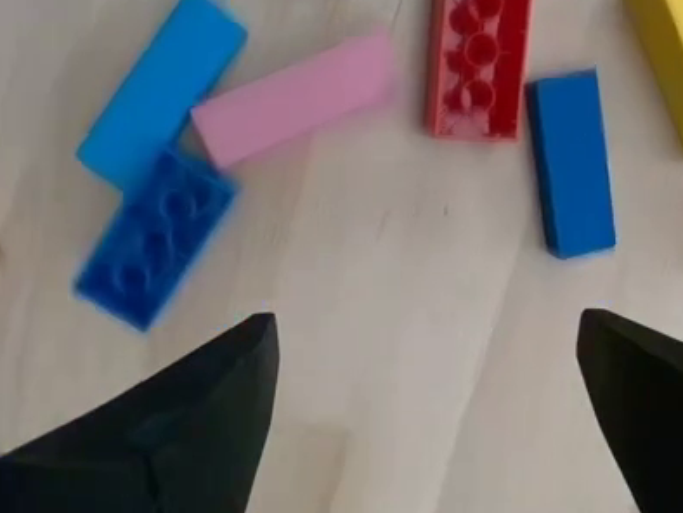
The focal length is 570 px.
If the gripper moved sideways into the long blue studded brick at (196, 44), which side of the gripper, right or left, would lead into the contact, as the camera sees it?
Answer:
left
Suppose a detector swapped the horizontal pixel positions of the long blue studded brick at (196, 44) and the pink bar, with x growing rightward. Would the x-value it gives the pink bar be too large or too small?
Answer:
too small
